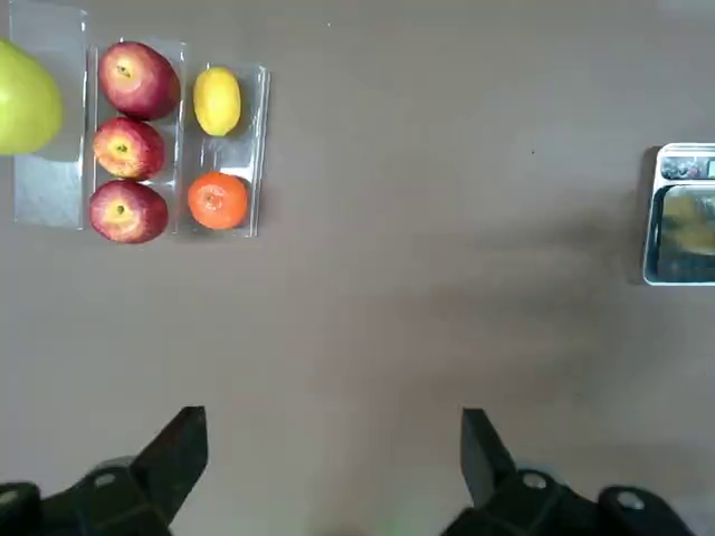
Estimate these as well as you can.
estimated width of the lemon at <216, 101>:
5.9 cm.
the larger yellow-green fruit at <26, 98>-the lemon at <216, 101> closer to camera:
The larger yellow-green fruit.
